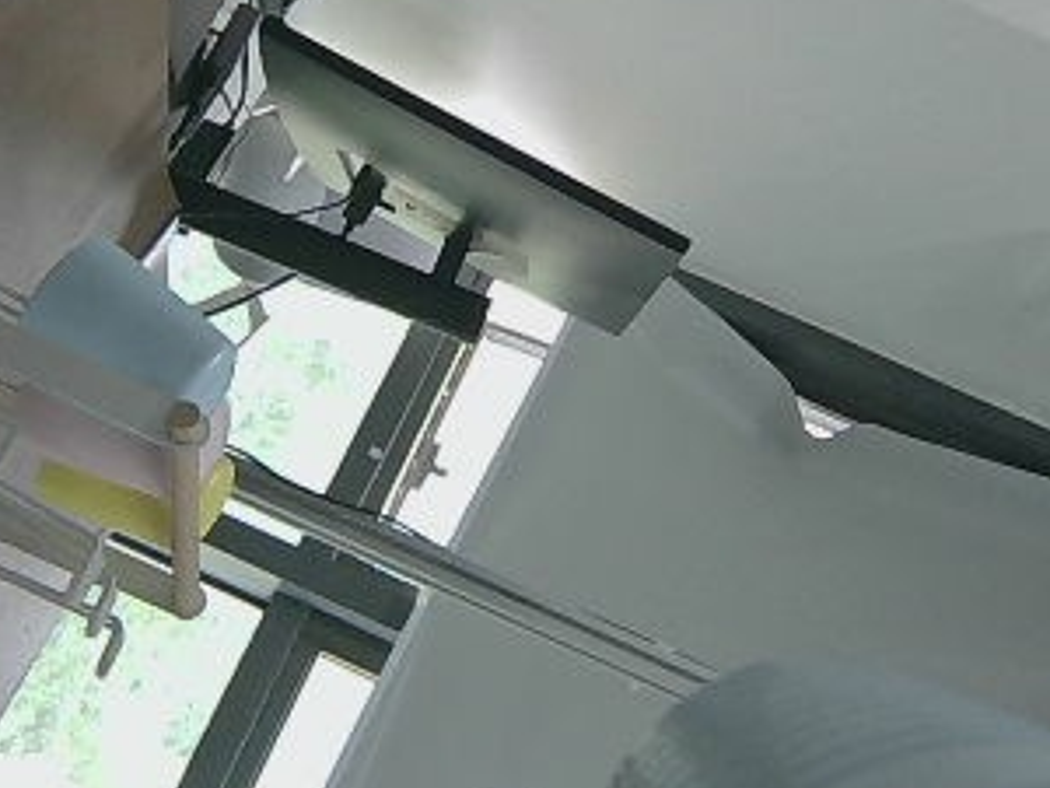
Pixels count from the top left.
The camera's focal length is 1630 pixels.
(1) What's the physical length of the light blue cup near 99,306?
Solution: about 3.5 inches
(2) Who is nearer to the camera, the dark monitor or the light blue cup near 99,306?
Solution: the light blue cup
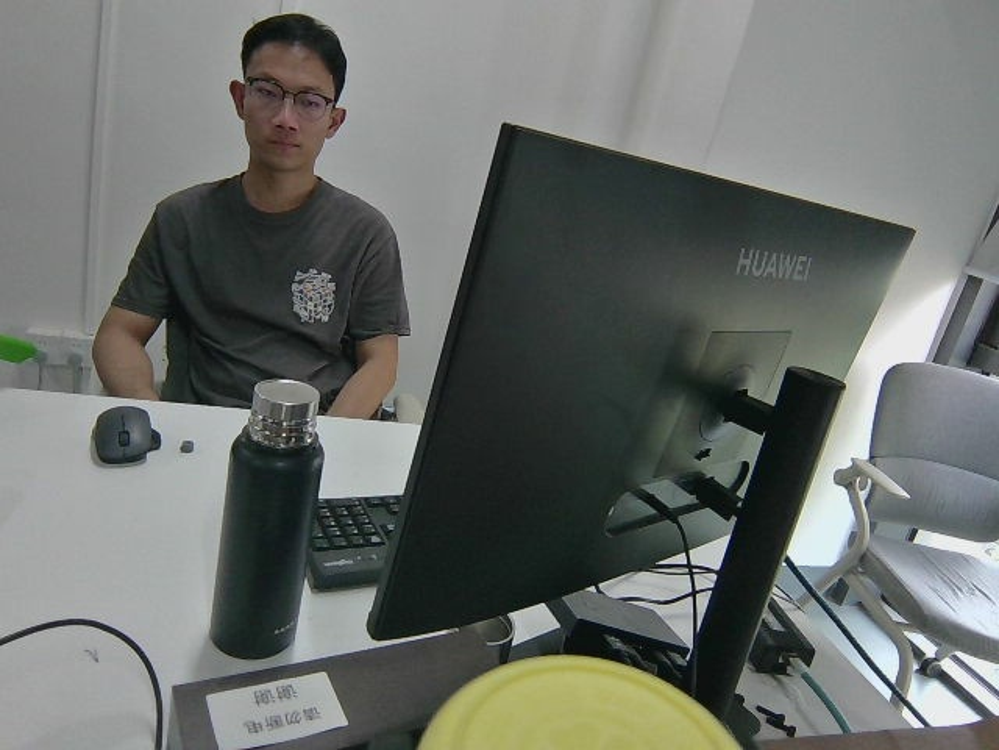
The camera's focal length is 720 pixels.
(3) What's the physical length of the black bottle?
Solution: about 9.0 inches
(4) Who is nearer to the camera, the dark monitor or the black bottle?
Solution: the dark monitor
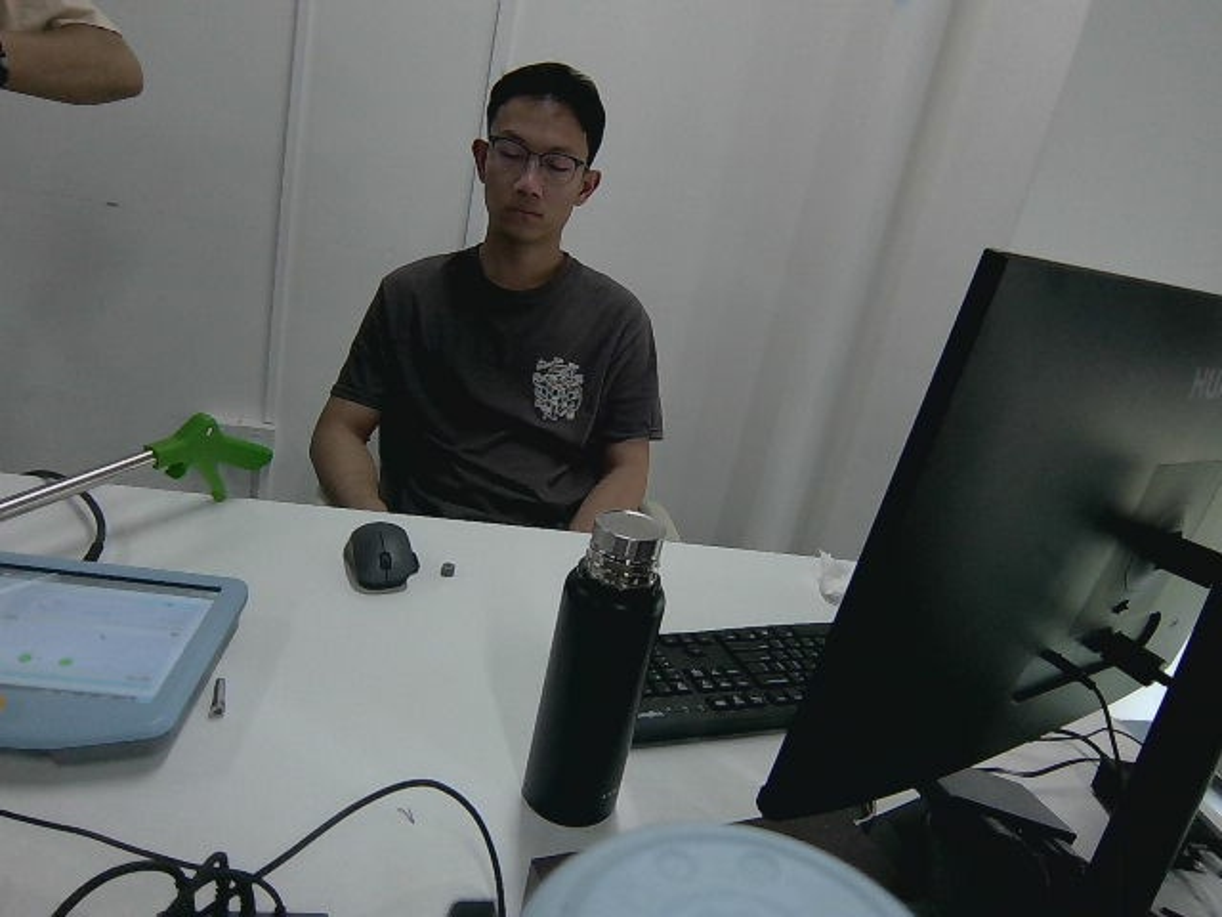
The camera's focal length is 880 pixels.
(5) Who is nearer to the camera, the keyboard or the dark monitor?
Solution: the dark monitor
